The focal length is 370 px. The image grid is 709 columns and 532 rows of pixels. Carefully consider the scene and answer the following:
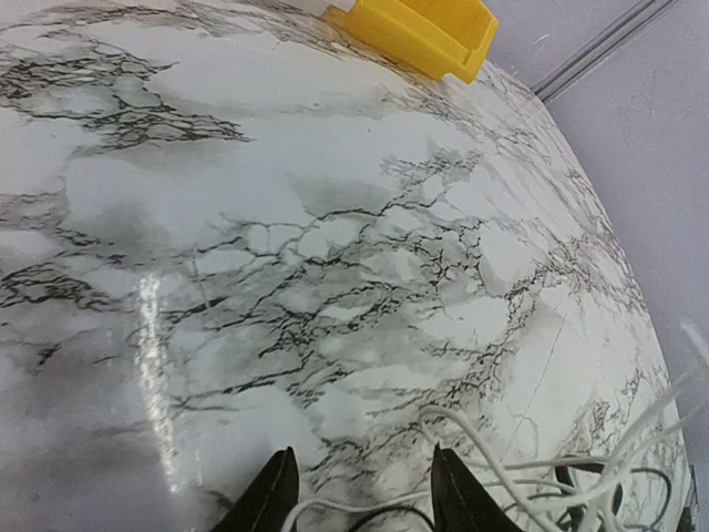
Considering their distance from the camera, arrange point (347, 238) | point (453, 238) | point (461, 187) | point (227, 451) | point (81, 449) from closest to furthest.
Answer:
point (81, 449), point (227, 451), point (347, 238), point (453, 238), point (461, 187)

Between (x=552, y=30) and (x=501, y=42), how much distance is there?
102 millimetres

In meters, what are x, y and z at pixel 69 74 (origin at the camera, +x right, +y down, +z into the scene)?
(-0.122, -0.083, 0.108)

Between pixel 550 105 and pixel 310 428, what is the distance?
73.8 centimetres

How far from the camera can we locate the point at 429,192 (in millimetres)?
208

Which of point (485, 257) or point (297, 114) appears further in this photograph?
point (485, 257)

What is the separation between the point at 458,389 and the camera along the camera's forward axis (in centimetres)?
15.4

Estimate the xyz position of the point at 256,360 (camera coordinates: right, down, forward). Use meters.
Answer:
(-0.033, 0.027, 0.111)

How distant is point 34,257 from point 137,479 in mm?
70

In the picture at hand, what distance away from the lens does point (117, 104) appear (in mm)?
117

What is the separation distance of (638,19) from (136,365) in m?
0.82

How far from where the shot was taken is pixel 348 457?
113mm

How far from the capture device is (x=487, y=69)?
450 millimetres

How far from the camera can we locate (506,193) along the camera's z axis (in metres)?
0.27

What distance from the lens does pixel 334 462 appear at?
110 millimetres

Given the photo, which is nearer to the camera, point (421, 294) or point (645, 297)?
point (421, 294)

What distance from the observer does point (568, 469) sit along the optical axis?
0.571 feet
